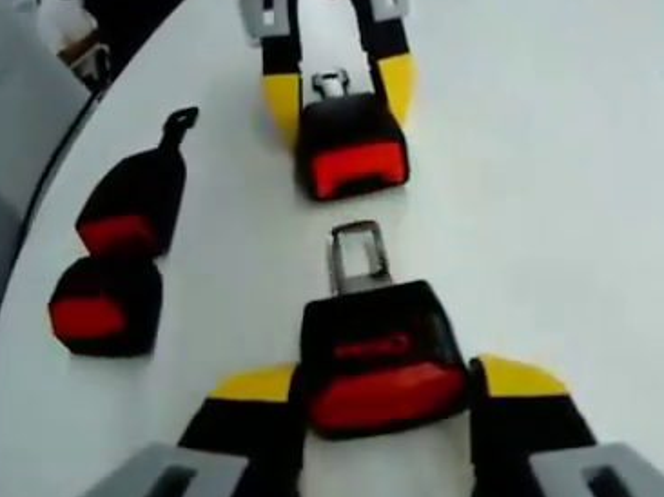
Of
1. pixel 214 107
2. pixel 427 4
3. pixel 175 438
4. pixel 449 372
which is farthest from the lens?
pixel 427 4

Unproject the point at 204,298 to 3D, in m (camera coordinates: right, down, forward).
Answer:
(-0.057, 0.023, 0.165)

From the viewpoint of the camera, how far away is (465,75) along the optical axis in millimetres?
263

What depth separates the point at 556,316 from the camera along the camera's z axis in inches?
5.23

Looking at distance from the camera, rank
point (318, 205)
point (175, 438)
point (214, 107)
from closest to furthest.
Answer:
point (175, 438)
point (318, 205)
point (214, 107)

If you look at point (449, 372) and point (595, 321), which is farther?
point (595, 321)

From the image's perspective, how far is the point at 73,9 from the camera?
1435 mm

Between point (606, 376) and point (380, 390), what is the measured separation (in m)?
0.089

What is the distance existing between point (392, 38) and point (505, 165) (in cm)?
9.4

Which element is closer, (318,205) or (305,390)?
(305,390)

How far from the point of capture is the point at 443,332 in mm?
110

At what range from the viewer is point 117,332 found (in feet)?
0.441

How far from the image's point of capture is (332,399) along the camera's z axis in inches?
3.96

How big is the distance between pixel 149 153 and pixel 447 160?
176mm

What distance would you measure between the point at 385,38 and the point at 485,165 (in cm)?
8.9

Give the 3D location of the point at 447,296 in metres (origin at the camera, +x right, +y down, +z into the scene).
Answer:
(0.045, 0.020, 0.148)

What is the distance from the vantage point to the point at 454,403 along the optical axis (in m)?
0.101

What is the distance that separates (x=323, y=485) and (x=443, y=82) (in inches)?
10.46

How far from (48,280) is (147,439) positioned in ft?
0.417

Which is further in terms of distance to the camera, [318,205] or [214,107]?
[214,107]

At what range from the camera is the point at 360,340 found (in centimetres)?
11.3

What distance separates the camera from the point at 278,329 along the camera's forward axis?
151 millimetres

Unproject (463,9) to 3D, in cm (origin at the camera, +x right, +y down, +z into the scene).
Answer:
(15.4, -28.5, 37.9)
